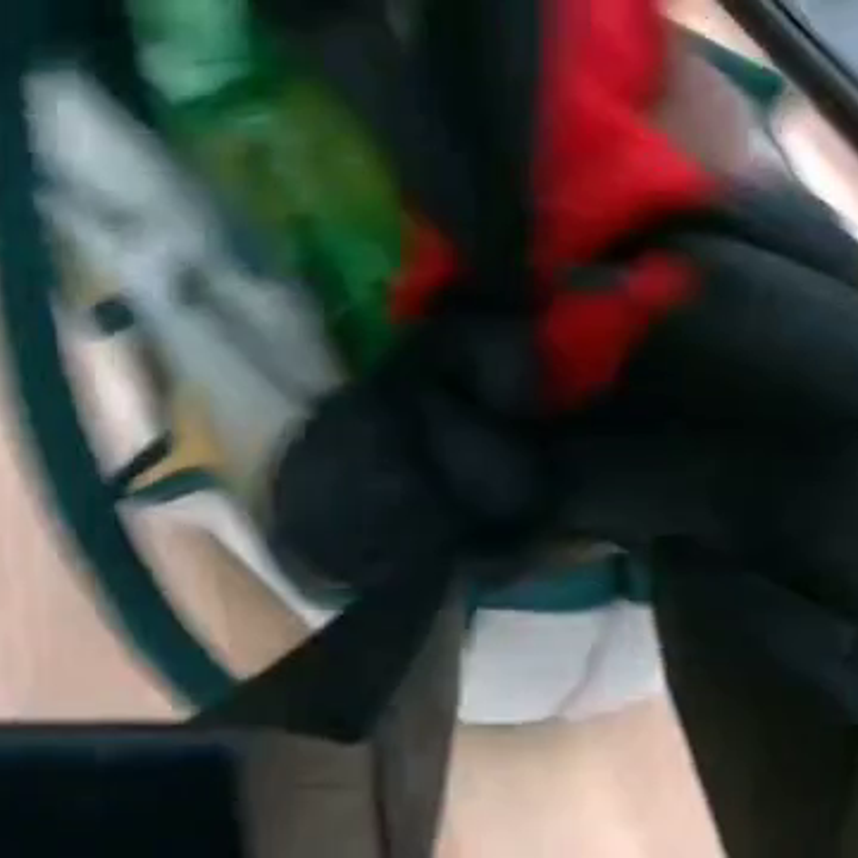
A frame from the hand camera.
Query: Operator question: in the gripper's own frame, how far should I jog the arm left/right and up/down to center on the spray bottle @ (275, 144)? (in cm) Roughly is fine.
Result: left by 5cm; up by 6cm
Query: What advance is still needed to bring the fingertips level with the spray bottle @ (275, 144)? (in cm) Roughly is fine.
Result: 5cm
